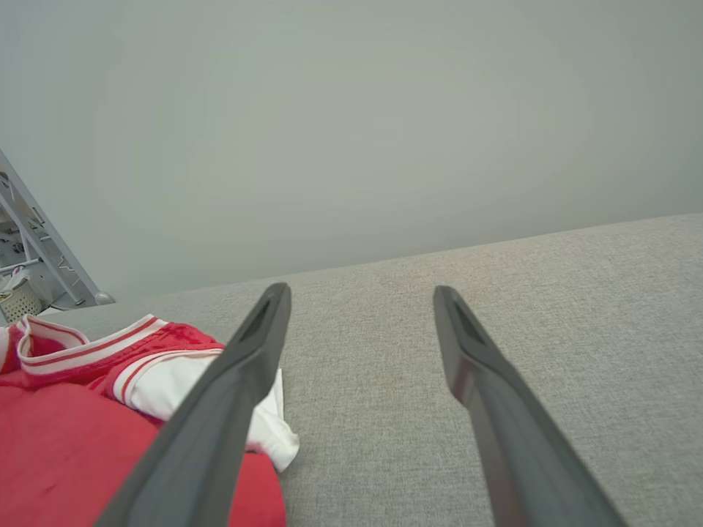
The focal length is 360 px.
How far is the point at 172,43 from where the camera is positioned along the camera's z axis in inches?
17.82

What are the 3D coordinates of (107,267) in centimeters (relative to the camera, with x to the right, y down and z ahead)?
(-48.1, 0.8, 69.8)

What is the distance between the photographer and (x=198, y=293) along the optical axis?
0.40 metres

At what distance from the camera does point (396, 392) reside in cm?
21.2

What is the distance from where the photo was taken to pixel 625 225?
0.34m

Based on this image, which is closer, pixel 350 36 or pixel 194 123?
pixel 350 36

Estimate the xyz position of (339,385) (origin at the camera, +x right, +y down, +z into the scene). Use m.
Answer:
(-0.008, 0.077, 0.227)

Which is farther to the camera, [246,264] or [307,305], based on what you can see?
[246,264]

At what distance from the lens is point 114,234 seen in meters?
0.65

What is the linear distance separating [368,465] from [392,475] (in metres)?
0.01

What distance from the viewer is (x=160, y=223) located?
0.61m

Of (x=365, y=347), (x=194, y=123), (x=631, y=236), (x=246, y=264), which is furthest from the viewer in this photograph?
(x=246, y=264)

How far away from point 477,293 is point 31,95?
2.266 ft

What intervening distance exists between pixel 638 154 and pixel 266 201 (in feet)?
1.65

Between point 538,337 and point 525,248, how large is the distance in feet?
0.39

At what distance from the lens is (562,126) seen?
0.43 m

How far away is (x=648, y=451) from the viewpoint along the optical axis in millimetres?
164

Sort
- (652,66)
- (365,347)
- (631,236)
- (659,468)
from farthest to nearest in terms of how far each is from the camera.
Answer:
(652,66) > (631,236) > (365,347) > (659,468)

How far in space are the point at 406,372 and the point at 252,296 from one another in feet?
0.64

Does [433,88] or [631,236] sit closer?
[631,236]

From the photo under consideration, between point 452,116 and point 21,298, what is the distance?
1.46m

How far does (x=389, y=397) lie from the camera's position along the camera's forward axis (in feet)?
0.69

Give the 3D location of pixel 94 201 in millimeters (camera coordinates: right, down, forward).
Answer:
(-446, -107, 613)
